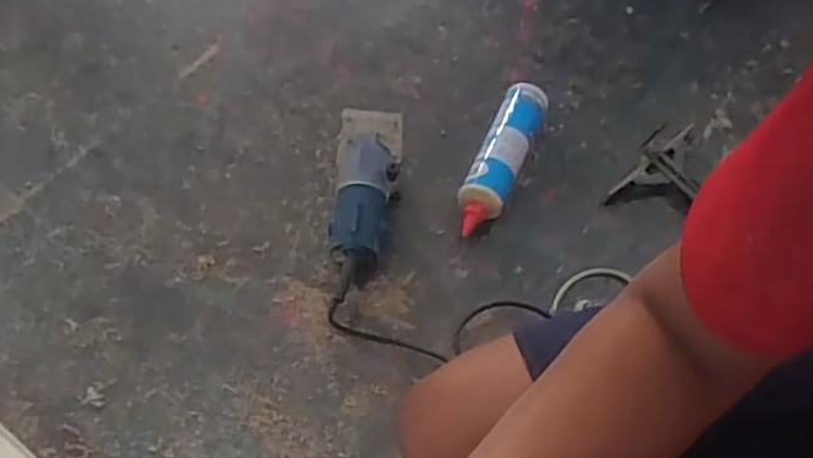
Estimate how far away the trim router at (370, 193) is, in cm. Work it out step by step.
Endpoints: (363, 110), (343, 301)
True size ≈ 25.4 cm
Size in pixels = √((363 − 343)² + (301 − 110)²) = 192 px
Focal length ≈ 700 px
Distance from the camera = focal length × true size / size in pixels = 700 × 25.4 / 192 = 92.6 cm
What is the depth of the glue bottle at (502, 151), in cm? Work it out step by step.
Endpoints: (536, 85), (462, 237)
True size ≈ 24.0 cm
Size in pixels = √((536 − 462)² + (237 − 85)²) = 169 px
Distance from the camera = focal length × true size / size in pixels = 700 × 24.0 / 169 = 99.4 cm
